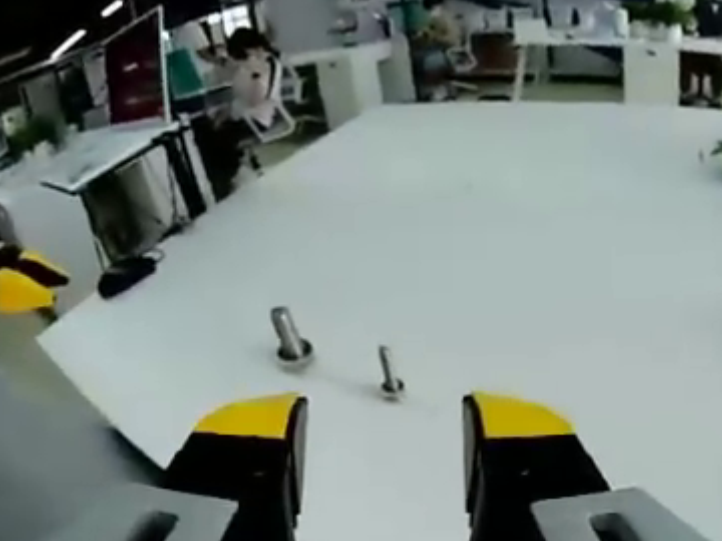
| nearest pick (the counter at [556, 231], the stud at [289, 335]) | stud |
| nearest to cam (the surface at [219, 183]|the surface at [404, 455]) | surface at [404, 455] |
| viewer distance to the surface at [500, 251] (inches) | 20.2 |
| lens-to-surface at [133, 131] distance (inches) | 32.6 |
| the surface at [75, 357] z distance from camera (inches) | 18.7 |
